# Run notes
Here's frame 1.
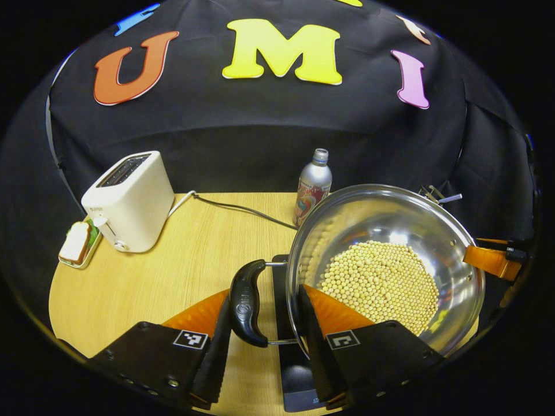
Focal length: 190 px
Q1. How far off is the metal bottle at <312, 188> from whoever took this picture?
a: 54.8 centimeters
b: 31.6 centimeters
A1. b: 31.6 centimeters

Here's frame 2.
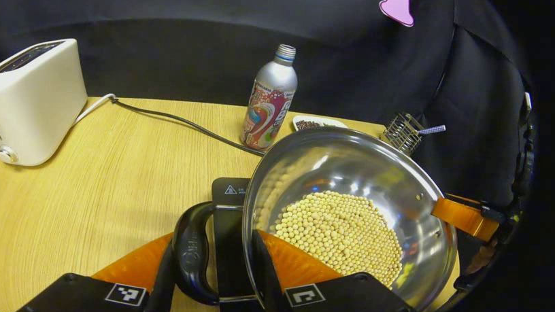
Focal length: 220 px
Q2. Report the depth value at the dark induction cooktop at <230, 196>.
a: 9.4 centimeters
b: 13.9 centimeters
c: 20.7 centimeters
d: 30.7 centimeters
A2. c: 20.7 centimeters

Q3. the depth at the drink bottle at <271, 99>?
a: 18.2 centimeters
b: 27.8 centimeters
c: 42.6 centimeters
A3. b: 27.8 centimeters

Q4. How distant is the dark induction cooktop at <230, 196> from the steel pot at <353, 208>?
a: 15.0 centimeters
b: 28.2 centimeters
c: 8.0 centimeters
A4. a: 15.0 centimeters

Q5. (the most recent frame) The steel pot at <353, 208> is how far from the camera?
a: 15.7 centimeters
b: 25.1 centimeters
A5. b: 25.1 centimeters

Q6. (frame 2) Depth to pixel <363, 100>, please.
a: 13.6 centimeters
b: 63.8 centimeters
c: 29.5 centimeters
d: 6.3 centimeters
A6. b: 63.8 centimeters

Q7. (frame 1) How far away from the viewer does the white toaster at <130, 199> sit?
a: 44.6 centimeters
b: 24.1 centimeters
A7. b: 24.1 centimeters

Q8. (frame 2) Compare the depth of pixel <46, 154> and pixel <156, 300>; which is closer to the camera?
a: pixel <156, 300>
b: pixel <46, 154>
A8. a: pixel <156, 300>

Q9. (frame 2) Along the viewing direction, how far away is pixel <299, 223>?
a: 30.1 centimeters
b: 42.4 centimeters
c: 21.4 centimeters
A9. c: 21.4 centimeters

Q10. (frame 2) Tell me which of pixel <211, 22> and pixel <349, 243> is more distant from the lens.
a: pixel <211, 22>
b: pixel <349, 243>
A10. a: pixel <211, 22>

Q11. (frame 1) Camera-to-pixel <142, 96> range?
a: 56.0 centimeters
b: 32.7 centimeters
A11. b: 32.7 centimeters

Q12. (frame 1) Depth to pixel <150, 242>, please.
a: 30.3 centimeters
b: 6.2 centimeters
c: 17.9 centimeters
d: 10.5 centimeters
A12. a: 30.3 centimeters

